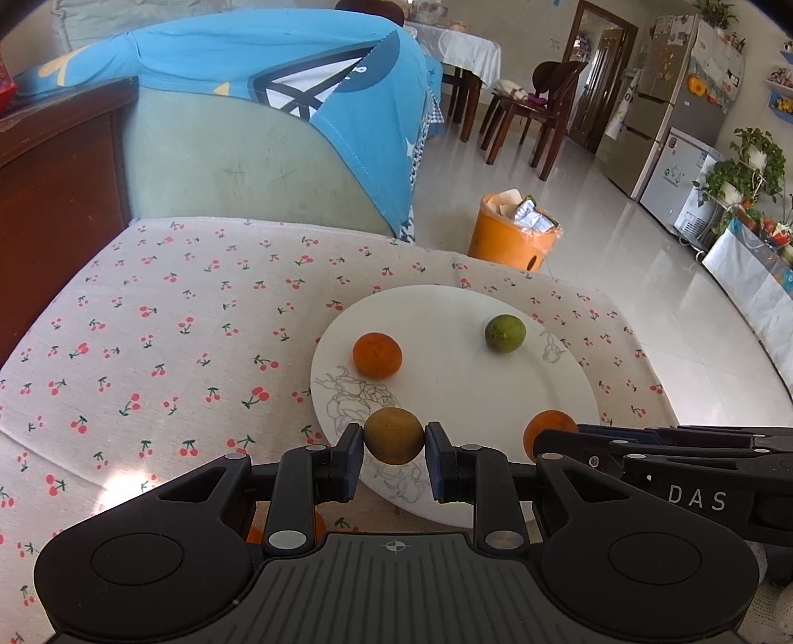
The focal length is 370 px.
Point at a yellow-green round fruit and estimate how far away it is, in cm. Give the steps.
Pixel: (505, 334)
Opposite edges: (505, 314), (505, 352)
Size in pixels = 352 − 314 = 38 px
Physical size ≈ 2.9 cm
Depth = focal length × physical size ÷ size in pixels = 370 × 2.9 ÷ 38 = 28.2 cm
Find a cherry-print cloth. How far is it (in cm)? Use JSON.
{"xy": [172, 356], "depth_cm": 22.5}
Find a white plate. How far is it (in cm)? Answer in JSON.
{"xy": [483, 394], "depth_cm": 25.3}
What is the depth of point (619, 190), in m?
2.532
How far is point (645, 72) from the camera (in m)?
1.993
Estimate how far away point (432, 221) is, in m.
1.193
